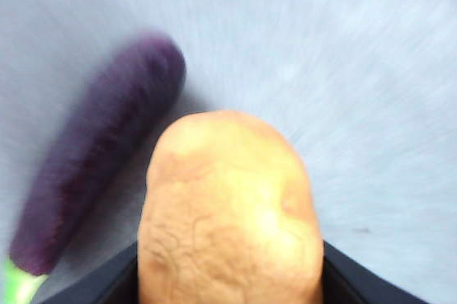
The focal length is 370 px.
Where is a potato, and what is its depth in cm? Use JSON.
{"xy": [231, 245], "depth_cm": 8.5}
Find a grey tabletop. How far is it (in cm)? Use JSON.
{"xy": [371, 95], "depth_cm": 23.0}
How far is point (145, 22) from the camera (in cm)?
25.0
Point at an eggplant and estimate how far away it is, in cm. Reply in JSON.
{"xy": [100, 161], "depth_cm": 20.0}
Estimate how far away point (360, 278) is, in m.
0.10
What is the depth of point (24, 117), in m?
0.24
